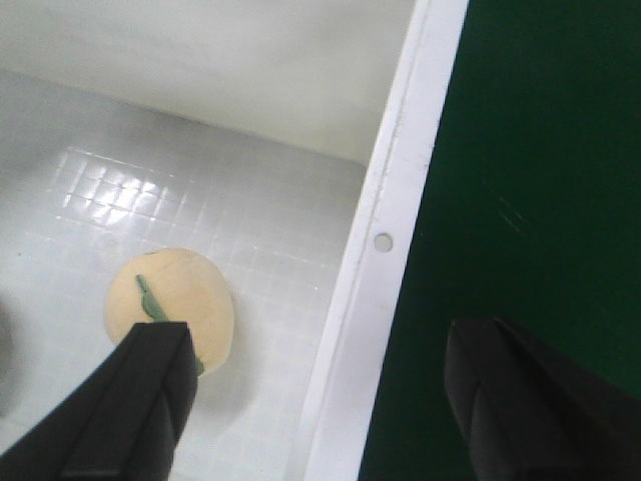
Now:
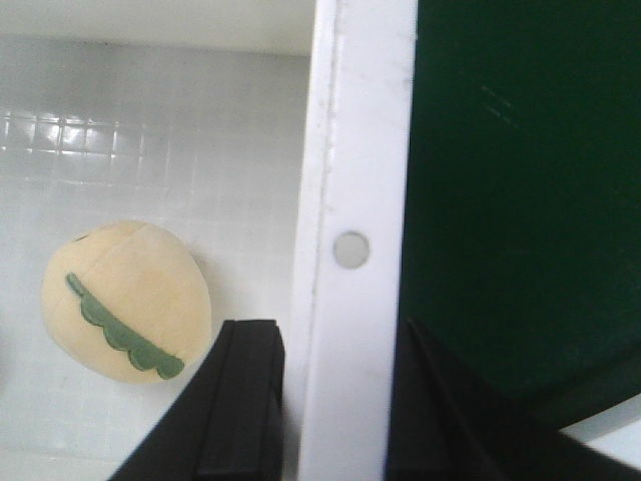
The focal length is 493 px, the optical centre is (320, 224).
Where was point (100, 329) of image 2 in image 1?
[152, 319]
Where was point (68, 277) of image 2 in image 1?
[138, 276]
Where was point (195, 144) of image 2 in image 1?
[250, 197]
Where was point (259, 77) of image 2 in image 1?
[312, 156]
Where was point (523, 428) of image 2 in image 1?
on the gripper
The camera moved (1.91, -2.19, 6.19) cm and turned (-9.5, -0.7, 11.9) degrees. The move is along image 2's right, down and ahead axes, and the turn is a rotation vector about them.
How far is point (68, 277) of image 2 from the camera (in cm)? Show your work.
Same point in image 1: (138, 276)
Lens distortion: small
Corrected for the turn = (138, 276) rotated by (9.5, 0.7, -11.9) degrees = (153, 230)
Disparity in x = 153 - 68 = 85 px
Pixels from centre = 153 - 320 = -167 px
Depth = (focal length * move right - pixels from centre * move ahead) / disparity = (493 * 1.91 - (-167) * 6.19) / 85 = (941.63 - (-1033.73)) / 85 = 1975.36 / 85 = 23.2 cm
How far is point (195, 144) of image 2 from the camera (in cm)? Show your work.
Same point in image 1: (250, 197)
Lens distortion: small
Corrected for the turn = (250, 197) rotated by (9.5, 0.7, -11.9) degrees = (242, 129)
Disparity in x = 242 - 195 = 47 px
Pixels from centre = 242 - 320 = -78 px
Depth = (focal length * move right - pixels from centre * move ahead) / disparity = (493 * 1.91 - (-78) * 6.19) / 47 = (941.63 - (-482.82)) / 47 = 1424.45 / 47 = 30.3 cm
